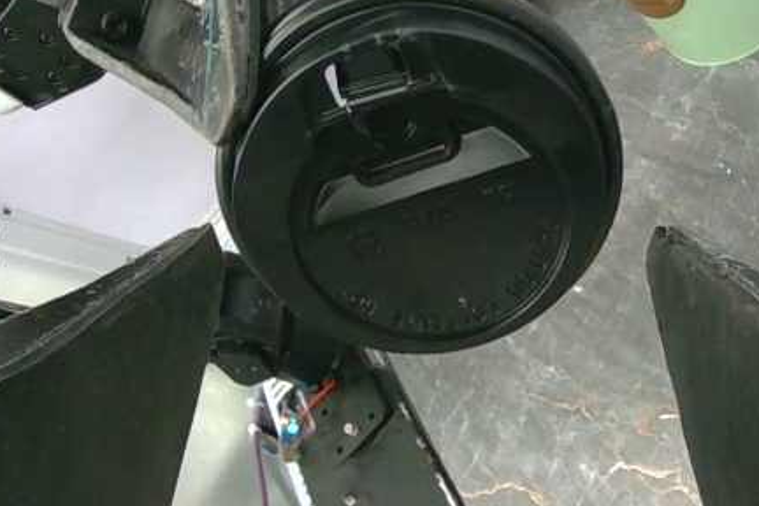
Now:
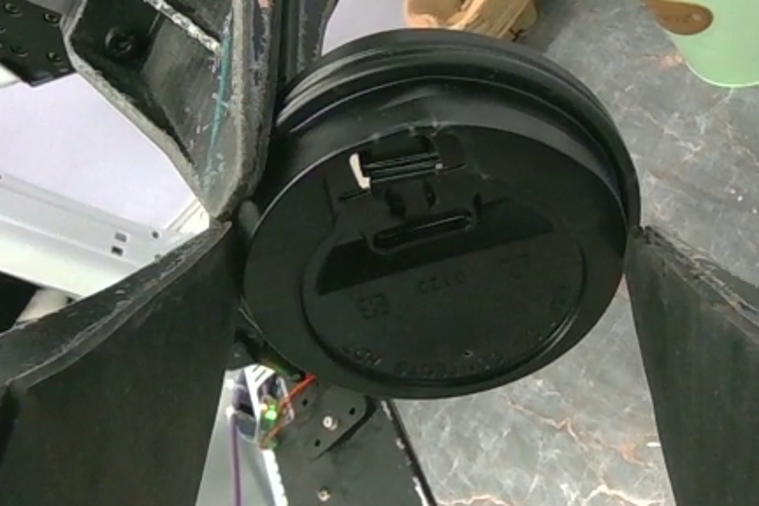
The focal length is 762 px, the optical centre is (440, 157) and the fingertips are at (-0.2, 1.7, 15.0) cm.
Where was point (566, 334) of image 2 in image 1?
[557, 278]
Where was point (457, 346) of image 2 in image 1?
[451, 293]
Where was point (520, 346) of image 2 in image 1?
[514, 294]
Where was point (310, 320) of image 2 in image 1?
[303, 261]
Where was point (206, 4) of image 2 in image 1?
out of view
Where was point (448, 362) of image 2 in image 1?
[444, 313]
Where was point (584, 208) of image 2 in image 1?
[556, 127]
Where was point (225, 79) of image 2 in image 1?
[213, 25]
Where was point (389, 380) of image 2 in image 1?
[386, 332]
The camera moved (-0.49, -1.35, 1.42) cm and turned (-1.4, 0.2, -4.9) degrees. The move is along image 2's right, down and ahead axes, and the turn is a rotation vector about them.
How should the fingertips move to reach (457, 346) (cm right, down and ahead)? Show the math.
Match in image 1: (451, 293)
Lens distortion: small
Without the rotation = (451, 293) rotated by (1.4, -0.2, 4.9) degrees = (437, 274)
Shift in y = 274 - 346 = -72 px
Pixels from centre = 274 - 157 = 117 px
Depth = (focal length × move down - pixels from centre × move ahead) / shift = (762 × (-1.35) - 117 × 1.42) / (-72) = (-1028.7 - 166.14) / (-72) = -1194.84 / (-72) = 16.6 cm
Right of the camera = (x - centre x) × depth / focal length = (457 - 440) × 16.6 / 762 = 0.4 cm
Down from the camera = (y - centre y) × depth / focal length = (346 - 157) × 16.6 / 762 = 4.1 cm
From the fingertips = (right, down, depth) - fingertips = (0.4, 4.1, 16.6) - (-0.2, 1.7, 15.0) = (0.6, 2.4, 1.6) cm
Would the fingertips close on that exact spot? no
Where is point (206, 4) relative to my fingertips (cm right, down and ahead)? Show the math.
Match in image 1: out of view, so can't triangulate
Depth ≈ 16.5 cm
Right of the camera = (x - centre x) × depth / focal length = (206 - 440) × 16.5 / 762 = -5.1 cm
Down from the camera = (y - centre y) × depth / focal length = (4 - 157) × 16.5 / 762 = -3.3 cm
From the fingertips = (right, down, depth) - fingertips = (-5.1, -3.3, 16.5) - (-0.2, 1.7, 15.0) = (-4.9, -5.0, 1.5) cm
Would the fingertips close on that exact spot? no
